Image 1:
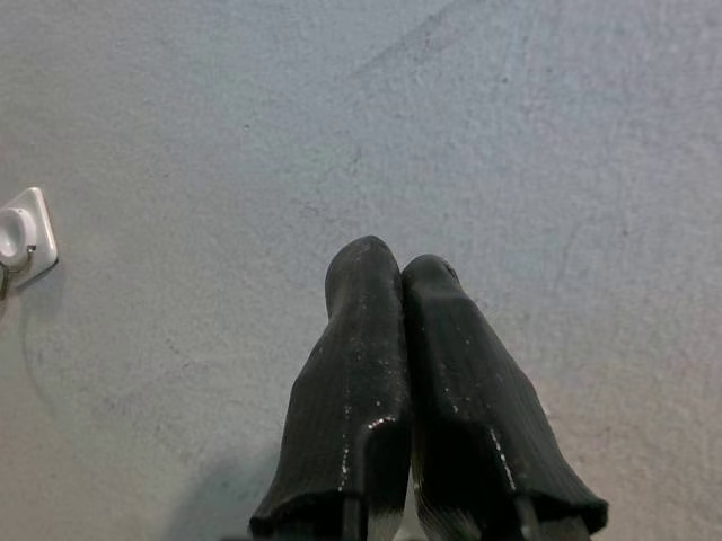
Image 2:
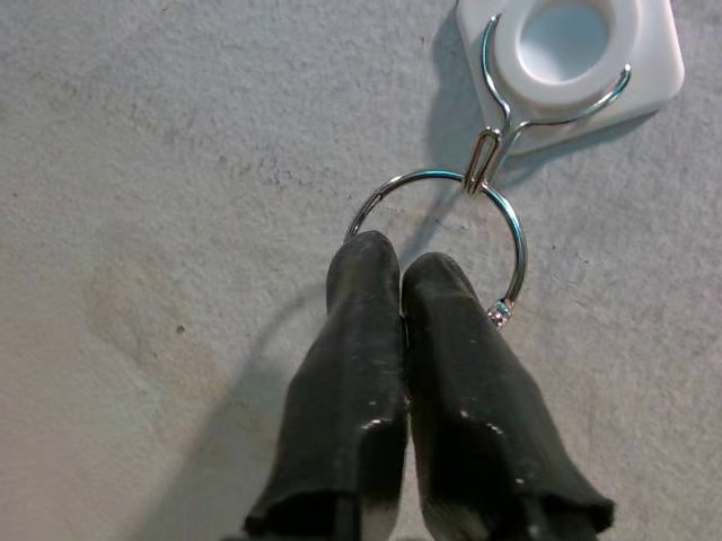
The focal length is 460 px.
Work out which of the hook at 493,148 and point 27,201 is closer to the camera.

The hook at 493,148.

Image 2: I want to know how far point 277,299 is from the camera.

Roughly 14.9 cm.

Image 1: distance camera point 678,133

Roughly 10.7 cm.

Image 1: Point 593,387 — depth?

Roughly 11.8 cm.

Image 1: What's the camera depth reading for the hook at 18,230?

Roughly 21.9 cm.

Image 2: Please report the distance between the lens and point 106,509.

Roughly 19.4 cm.

